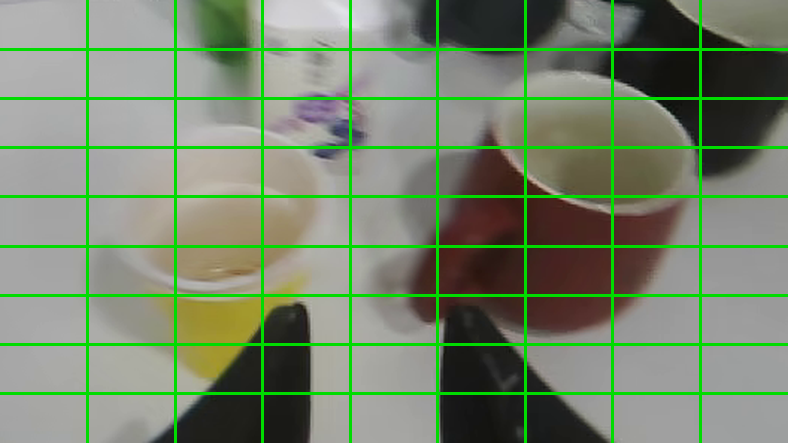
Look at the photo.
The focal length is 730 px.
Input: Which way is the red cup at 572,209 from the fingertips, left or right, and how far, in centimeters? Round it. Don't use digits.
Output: Right: seven centimetres
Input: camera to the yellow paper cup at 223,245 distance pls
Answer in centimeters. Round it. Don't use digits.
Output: Twenty-eight centimetres
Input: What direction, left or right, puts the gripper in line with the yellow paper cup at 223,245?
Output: Left
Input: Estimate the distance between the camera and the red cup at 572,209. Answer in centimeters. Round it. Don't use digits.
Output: Twenty-six centimetres
